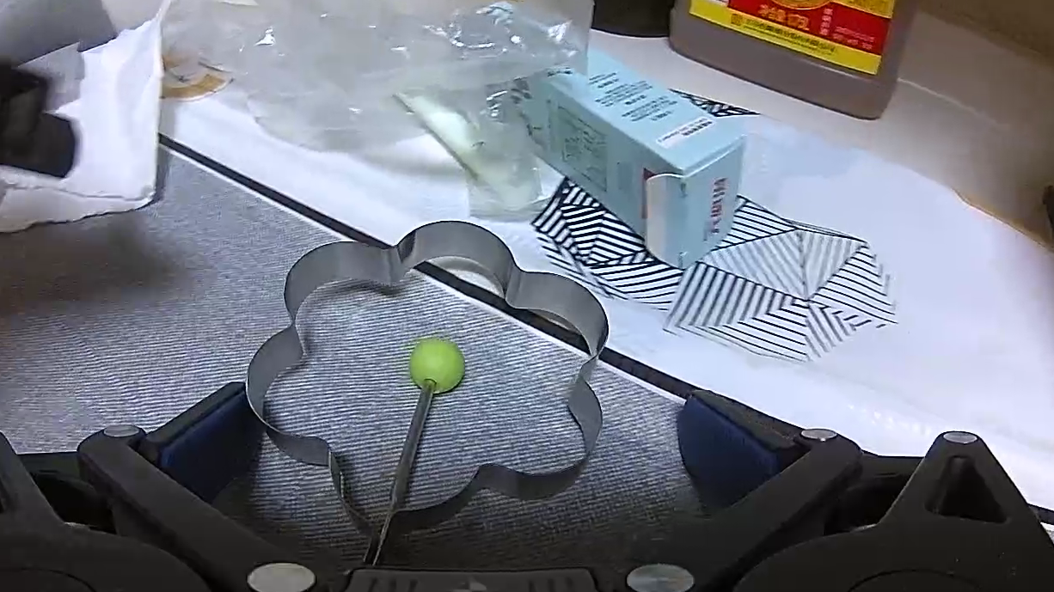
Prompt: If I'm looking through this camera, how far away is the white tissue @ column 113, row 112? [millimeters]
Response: Approx. 272 millimeters

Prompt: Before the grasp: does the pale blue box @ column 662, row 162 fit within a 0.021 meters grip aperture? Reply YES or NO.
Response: NO

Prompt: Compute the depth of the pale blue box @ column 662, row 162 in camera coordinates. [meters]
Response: Approx. 0.179 meters

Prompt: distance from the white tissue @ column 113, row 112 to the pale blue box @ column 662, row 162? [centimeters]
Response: Approx. 24.7 centimeters

